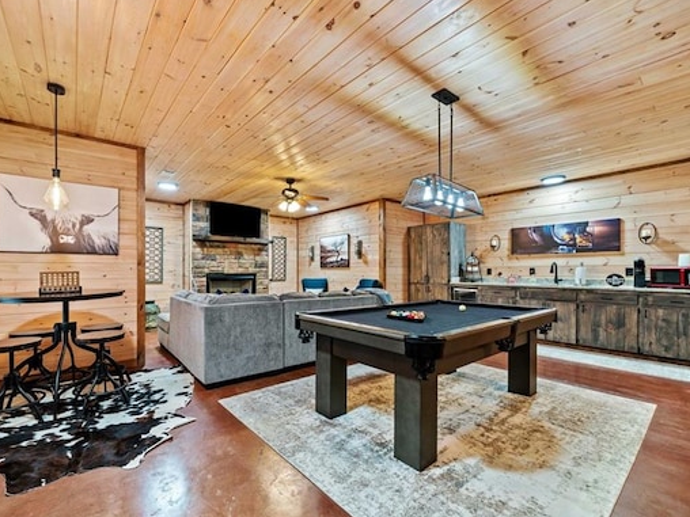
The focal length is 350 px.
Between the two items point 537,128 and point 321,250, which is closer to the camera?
point 537,128

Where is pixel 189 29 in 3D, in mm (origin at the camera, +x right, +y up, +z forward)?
(-936, 1368, 1993)

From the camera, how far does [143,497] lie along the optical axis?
1676 mm

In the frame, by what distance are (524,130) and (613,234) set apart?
289 cm

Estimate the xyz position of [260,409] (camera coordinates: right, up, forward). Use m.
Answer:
(-0.72, -1.26, 2.81)

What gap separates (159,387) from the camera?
3196mm

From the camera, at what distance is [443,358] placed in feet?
7.19

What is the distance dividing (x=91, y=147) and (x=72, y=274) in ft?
4.63

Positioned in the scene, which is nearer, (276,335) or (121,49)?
(121,49)

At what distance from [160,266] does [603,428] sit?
7.40m

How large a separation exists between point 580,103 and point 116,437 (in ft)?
14.8

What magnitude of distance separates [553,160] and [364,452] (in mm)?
4420

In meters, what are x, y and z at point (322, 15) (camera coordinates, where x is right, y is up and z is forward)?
(-0.14, 1.37, 1.96)

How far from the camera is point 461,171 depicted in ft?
17.2

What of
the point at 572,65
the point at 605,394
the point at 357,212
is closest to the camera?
the point at 572,65

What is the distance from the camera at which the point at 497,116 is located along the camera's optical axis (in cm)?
337

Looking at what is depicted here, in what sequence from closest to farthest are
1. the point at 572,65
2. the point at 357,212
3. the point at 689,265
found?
the point at 572,65, the point at 689,265, the point at 357,212

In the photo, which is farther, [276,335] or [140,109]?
[276,335]

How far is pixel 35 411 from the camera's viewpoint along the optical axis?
2413 millimetres

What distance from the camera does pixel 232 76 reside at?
99.4 inches

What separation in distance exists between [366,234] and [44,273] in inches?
219

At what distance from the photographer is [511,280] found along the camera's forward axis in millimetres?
6342

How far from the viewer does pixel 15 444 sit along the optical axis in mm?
2080
